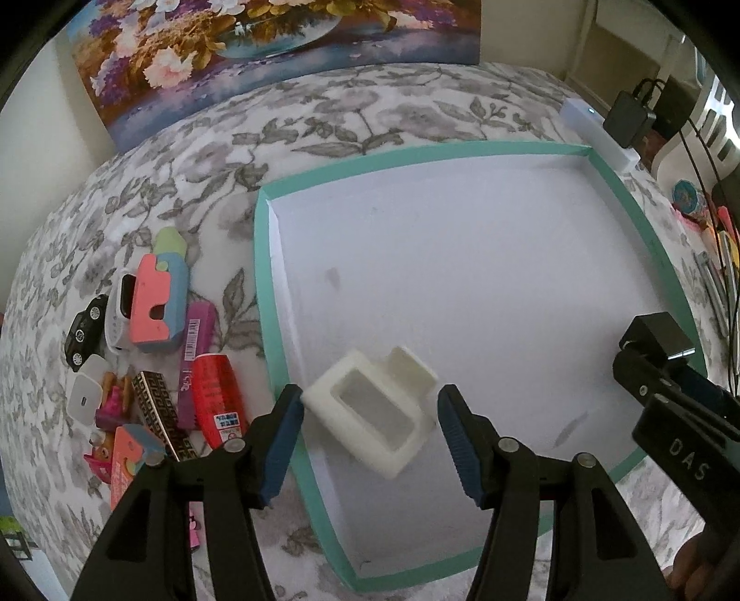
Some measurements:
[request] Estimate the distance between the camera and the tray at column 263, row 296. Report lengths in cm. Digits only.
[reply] 13
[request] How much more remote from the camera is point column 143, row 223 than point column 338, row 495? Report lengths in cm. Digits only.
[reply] 8
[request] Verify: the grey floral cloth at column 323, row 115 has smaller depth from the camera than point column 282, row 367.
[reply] No.
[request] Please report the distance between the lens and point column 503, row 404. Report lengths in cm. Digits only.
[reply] 13
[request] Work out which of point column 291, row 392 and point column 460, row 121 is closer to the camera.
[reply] point column 291, row 392
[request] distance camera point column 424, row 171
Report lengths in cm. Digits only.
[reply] 18
